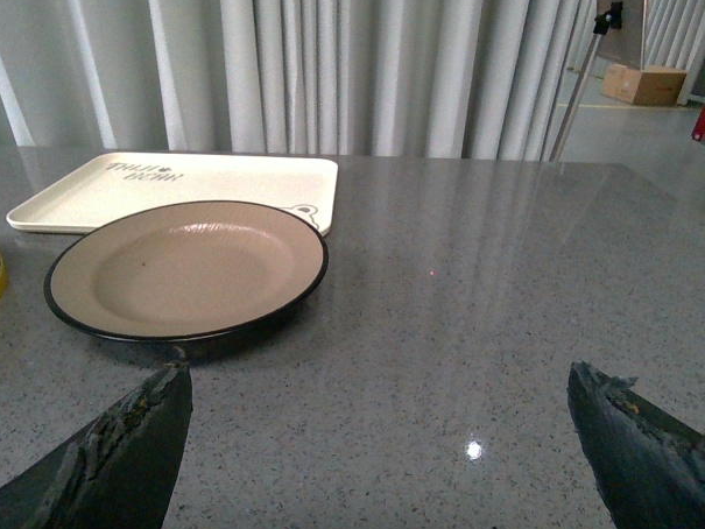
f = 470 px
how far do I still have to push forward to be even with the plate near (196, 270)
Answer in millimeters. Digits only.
289
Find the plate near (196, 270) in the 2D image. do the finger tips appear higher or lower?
lower
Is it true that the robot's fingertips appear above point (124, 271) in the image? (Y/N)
N
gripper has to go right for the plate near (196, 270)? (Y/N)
N
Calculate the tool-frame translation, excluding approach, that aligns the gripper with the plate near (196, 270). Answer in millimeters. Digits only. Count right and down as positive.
(-133, 141)
